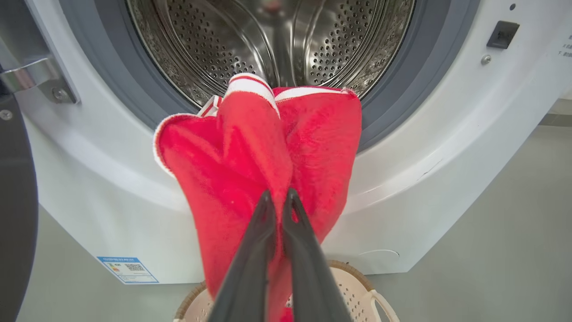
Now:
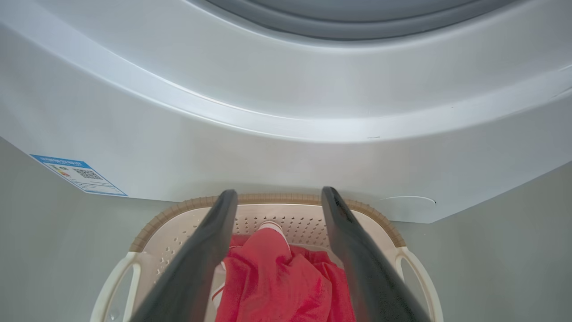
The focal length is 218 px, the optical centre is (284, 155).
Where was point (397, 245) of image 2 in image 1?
[368, 289]
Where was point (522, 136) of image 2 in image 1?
[419, 200]
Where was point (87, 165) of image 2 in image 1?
[138, 260]
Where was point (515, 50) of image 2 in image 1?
[383, 161]
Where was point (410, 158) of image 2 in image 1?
[358, 224]
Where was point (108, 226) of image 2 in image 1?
[140, 312]
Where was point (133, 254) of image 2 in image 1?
[177, 320]
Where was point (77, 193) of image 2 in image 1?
[114, 286]
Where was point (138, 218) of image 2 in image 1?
[164, 302]
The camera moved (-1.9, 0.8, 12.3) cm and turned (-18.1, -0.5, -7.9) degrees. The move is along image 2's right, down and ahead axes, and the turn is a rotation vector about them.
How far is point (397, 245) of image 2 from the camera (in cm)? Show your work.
Same point in image 1: (368, 289)
Lens distortion: small
Without the rotation = (368, 289) rotated by (18.1, 0.5, 7.9) degrees = (347, 216)
Shift in x = 347 - 397 = -50 px
Pixels from centre = 347 - 284 = 63 px
Depth = (focal length × move right - pixels from centre × move ahead) / shift = (218 × (-1.9) - 63 × 12.3) / (-50) = (-414.2 - 774.9) / (-50) = -1189.1 / (-50) = 23.8 cm
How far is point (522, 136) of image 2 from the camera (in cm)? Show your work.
Same point in image 1: (419, 200)
Lens distortion: too large to triangulate
Estimated depth ≈ 17.2 cm
